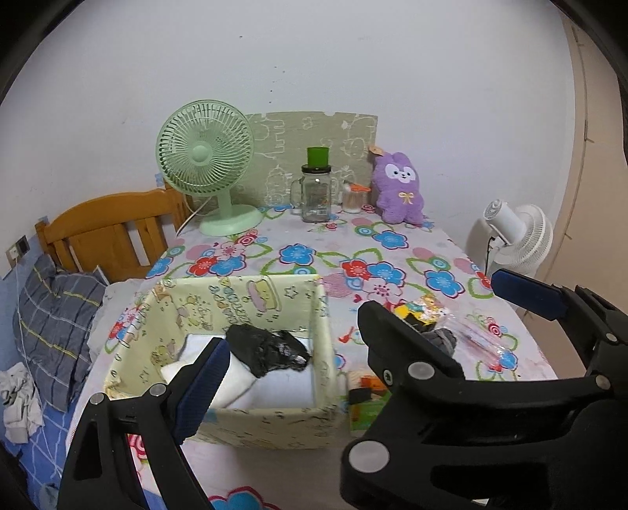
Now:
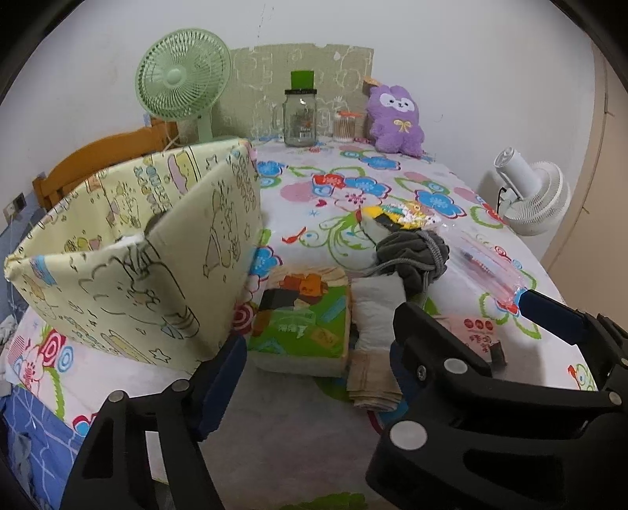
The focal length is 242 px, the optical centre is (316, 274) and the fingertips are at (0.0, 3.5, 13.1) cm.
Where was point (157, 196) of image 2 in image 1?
[234, 310]
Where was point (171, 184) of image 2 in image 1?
[250, 303]
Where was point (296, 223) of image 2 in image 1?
[344, 320]
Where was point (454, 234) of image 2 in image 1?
[459, 322]
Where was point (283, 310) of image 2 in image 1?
[367, 403]
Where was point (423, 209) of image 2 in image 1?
[436, 302]
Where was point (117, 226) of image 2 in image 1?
[184, 327]
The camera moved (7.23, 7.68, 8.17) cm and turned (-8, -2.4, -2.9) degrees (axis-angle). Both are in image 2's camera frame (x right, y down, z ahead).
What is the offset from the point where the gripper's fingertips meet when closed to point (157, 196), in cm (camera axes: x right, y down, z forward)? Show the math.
Same point in image 1: (234, 310)
Lens distortion: too large to triangulate
Depth ≈ 19.2 cm
Right of the camera ≈ -15.7 cm
Down from the camera ≈ -7.7 cm
From the fingertips = (right, down, depth) − fingertips = (-15.7, -7.7, 19.2) − (0.0, 3.5, 13.1) = (-15.7, -11.2, 6.1) cm
Between the fingers? no
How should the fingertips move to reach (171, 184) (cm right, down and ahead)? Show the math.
Same point in image 1: (250, 303)
Lens distortion: too large to triangulate
Depth ≈ 18.6 cm
Right of the camera ≈ -13.6 cm
Down from the camera ≈ -8.5 cm
From the fingertips = (right, down, depth) − fingertips = (-13.6, -8.5, 18.6) − (0.0, 3.5, 13.1) = (-13.6, -12.0, 5.5) cm
Between the fingers? no
